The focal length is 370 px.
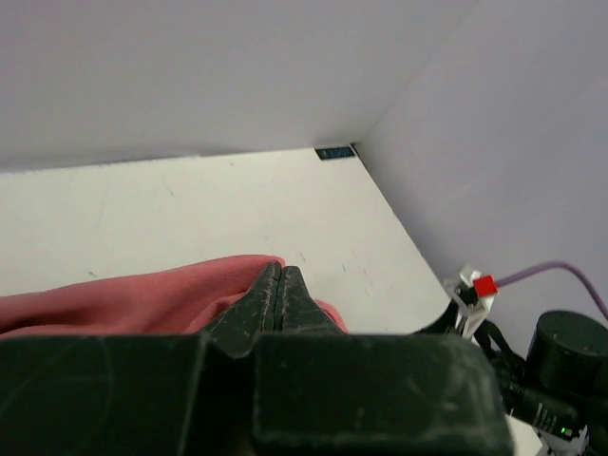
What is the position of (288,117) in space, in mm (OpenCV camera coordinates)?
(-16, -210, 685)

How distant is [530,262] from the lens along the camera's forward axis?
66.0cm

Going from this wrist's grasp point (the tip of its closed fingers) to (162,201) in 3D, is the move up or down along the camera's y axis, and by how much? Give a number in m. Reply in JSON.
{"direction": "up", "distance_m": 0.063}

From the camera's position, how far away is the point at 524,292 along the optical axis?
0.680 meters

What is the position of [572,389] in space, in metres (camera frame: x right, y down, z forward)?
(0.239, 0.136, 0.320)

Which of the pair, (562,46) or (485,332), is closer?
(485,332)

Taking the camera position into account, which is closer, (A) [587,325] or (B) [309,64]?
(A) [587,325]

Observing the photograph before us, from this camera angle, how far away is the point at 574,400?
1.063 ft

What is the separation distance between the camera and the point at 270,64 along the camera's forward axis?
1.801 ft

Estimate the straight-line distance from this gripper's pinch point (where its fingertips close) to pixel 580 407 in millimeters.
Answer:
333

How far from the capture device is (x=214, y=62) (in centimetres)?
49.8

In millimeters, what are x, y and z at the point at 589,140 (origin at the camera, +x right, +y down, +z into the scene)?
(444, -139, 560)

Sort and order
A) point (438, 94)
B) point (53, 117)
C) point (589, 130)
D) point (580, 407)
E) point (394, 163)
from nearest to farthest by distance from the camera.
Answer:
1. point (580, 407)
2. point (53, 117)
3. point (589, 130)
4. point (438, 94)
5. point (394, 163)

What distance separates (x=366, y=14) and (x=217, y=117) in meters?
0.273

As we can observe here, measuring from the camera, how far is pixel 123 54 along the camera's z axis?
428mm

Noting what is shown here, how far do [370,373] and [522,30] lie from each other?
0.749 meters

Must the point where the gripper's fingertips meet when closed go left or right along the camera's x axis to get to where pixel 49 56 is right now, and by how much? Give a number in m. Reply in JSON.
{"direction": "left", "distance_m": 0.257}

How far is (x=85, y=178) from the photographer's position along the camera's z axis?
53.9 cm

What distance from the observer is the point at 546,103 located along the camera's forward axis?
1.940ft

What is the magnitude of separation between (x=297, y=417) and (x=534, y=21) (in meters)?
0.752

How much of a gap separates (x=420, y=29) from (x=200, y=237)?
509mm

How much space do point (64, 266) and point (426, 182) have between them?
0.669 meters

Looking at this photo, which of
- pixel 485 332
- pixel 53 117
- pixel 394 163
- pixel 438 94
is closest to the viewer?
pixel 485 332

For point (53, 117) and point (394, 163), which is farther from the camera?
point (394, 163)

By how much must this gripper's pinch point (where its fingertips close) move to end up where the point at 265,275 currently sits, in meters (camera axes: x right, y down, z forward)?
(-0.005, -0.002, -0.022)

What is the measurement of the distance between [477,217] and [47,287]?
28.00 inches

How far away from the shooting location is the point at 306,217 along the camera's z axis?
693 mm
